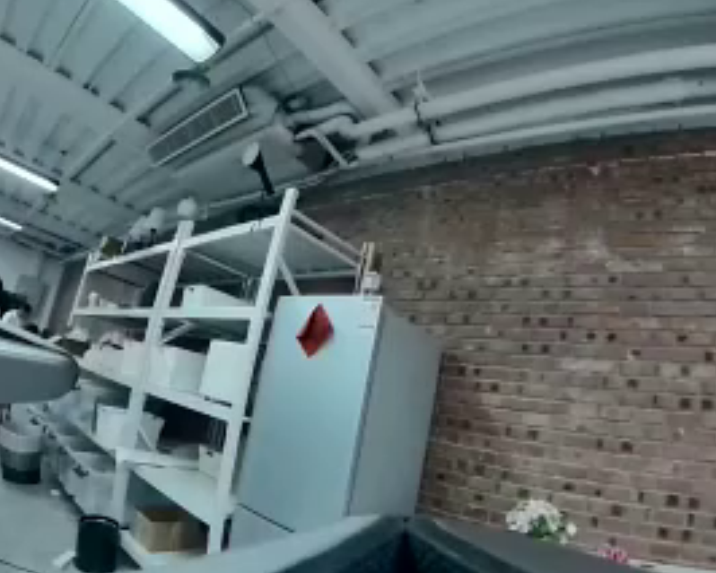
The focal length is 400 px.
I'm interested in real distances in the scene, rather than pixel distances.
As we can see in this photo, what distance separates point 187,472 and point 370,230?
5.909 ft

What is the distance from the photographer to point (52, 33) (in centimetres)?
238.3

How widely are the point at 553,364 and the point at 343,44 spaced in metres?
1.961

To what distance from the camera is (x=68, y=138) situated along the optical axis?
3.724 m

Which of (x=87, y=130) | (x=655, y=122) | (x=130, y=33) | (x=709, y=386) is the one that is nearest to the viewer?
(x=709, y=386)

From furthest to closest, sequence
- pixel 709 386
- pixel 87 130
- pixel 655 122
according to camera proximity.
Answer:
pixel 87 130
pixel 655 122
pixel 709 386

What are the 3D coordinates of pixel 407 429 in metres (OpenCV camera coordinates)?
(0.202, 0.594, 1.645)

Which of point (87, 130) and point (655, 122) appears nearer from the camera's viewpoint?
point (655, 122)

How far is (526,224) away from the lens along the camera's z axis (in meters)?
1.947

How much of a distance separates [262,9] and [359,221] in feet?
4.386

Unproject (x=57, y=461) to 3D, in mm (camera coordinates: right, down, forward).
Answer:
(-2386, 1323, 2739)

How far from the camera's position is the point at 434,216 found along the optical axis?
2.297m

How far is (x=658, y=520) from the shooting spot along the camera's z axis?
1.183 meters

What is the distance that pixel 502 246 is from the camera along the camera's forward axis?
6.510 feet

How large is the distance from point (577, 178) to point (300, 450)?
179.1 cm

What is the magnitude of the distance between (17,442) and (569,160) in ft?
14.319

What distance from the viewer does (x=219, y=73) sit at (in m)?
2.632

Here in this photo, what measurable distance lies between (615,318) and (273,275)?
1498 mm

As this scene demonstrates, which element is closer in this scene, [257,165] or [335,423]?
[335,423]

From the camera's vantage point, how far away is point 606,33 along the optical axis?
169.8cm

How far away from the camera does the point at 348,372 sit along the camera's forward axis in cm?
146.1

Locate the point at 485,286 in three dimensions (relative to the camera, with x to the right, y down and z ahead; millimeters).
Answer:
(623, -4, 1958)

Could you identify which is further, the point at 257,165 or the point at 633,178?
the point at 257,165
